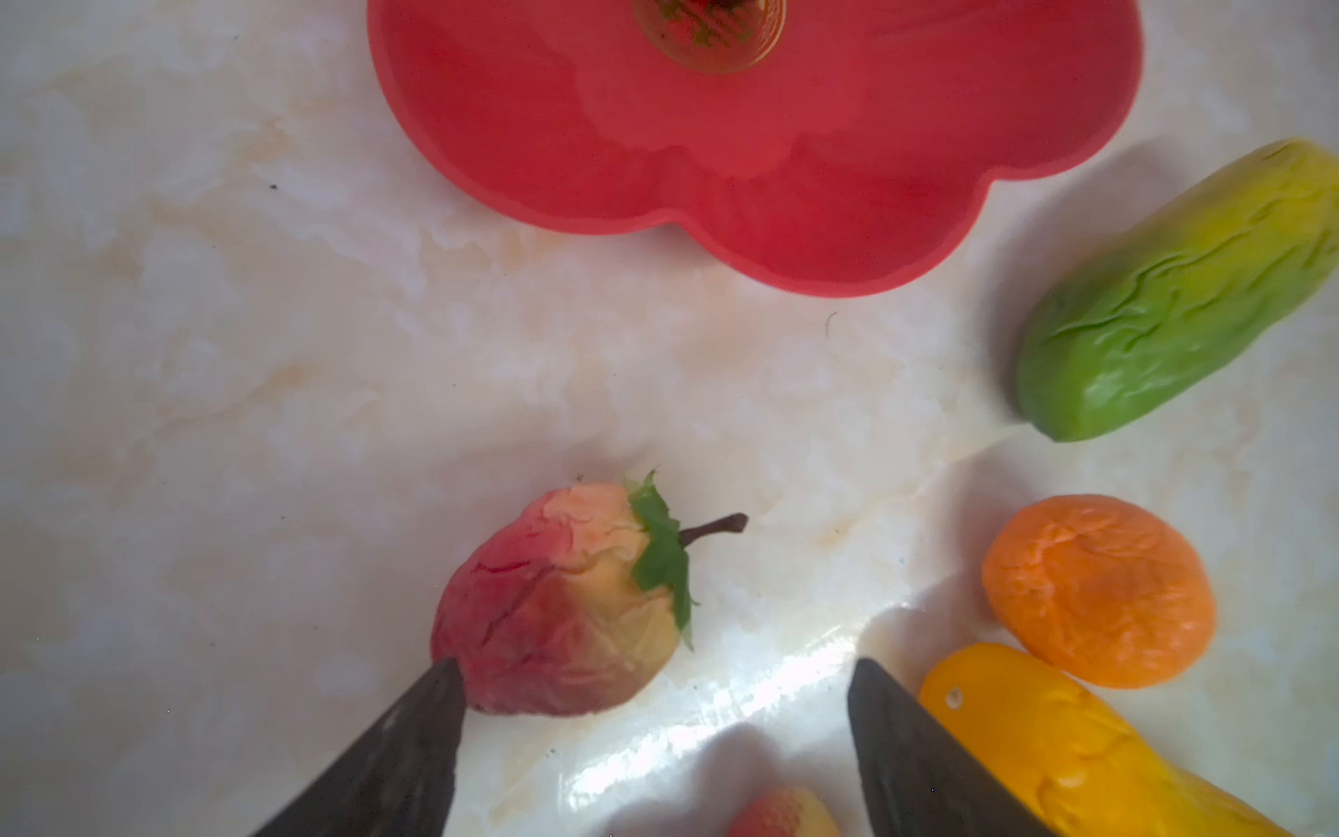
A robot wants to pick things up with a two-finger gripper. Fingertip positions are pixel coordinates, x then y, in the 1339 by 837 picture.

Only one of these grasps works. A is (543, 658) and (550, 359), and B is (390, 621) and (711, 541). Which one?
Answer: B

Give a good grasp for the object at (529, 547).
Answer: [[544, 446], [577, 728]]

